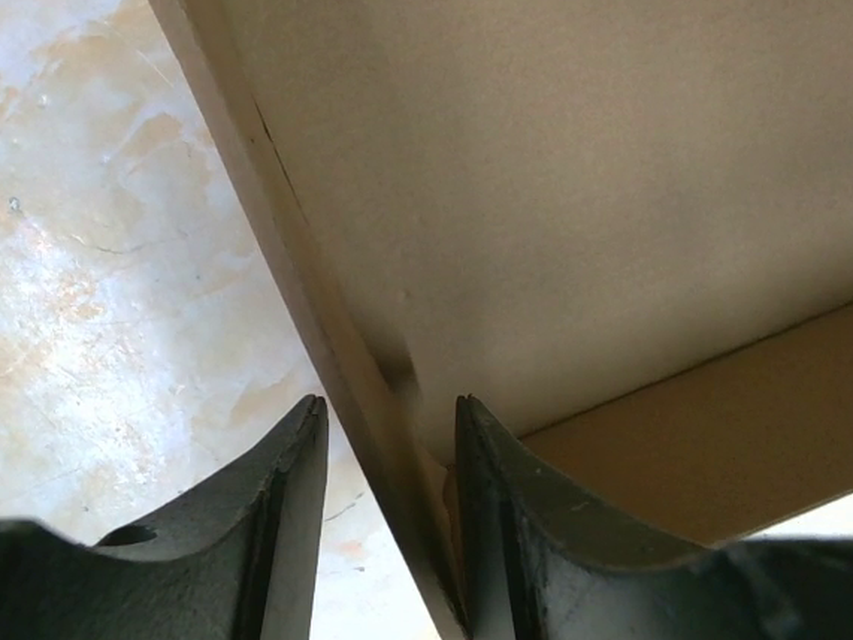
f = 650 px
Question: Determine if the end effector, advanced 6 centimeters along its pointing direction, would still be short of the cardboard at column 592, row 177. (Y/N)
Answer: N.

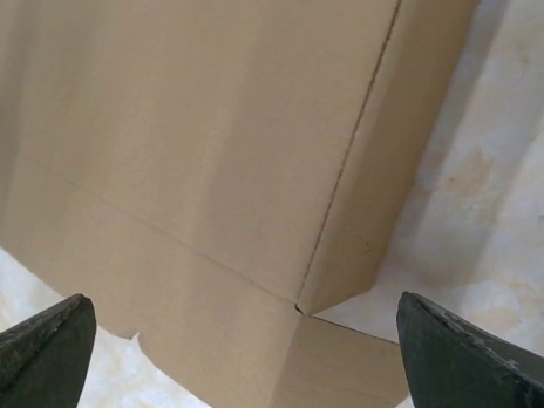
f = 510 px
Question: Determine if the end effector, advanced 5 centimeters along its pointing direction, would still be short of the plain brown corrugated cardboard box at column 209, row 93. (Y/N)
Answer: Y.

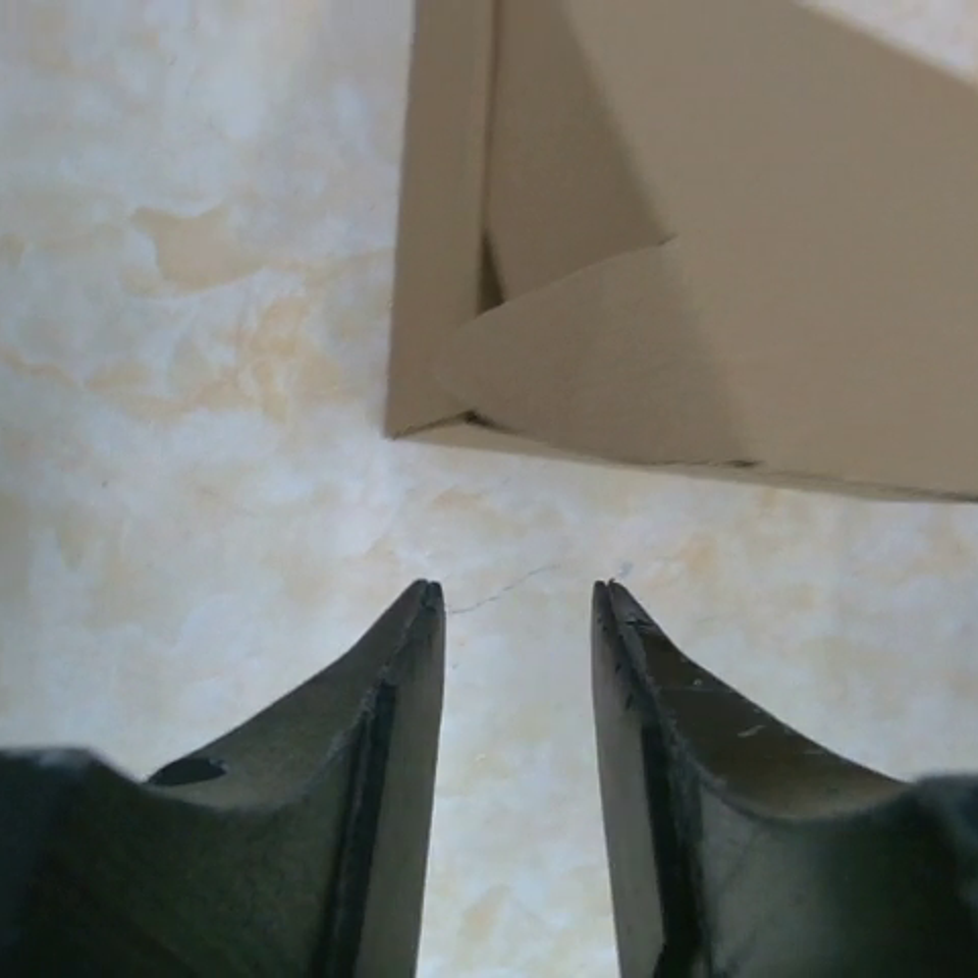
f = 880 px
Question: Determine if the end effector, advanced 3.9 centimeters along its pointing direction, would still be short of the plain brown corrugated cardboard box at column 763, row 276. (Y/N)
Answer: Y.

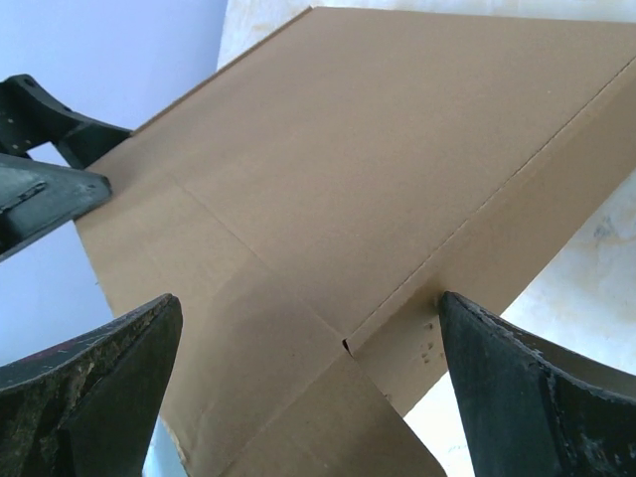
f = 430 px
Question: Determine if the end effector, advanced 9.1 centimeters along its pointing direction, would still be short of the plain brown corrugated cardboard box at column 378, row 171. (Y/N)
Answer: N.

